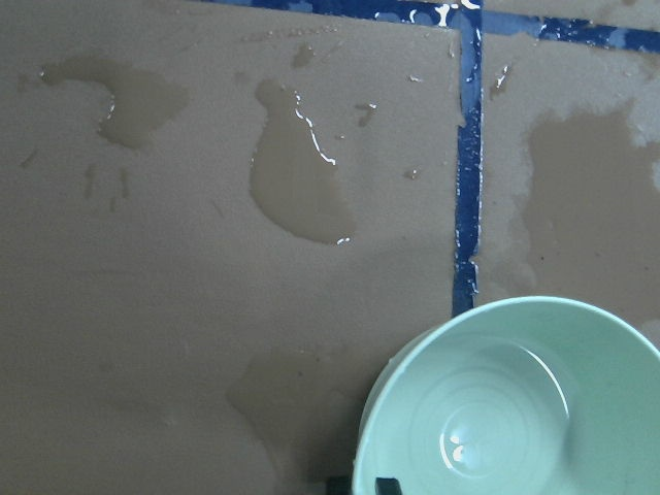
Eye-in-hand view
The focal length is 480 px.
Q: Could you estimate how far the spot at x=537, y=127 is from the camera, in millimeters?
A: 204 mm
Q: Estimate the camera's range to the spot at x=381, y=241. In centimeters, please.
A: 19.2 cm
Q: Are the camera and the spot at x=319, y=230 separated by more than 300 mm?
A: no
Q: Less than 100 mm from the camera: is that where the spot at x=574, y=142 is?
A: no
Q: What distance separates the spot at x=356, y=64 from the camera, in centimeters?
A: 19.3 cm
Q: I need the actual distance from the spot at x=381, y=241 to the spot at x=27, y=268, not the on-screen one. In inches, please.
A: 5.2 in
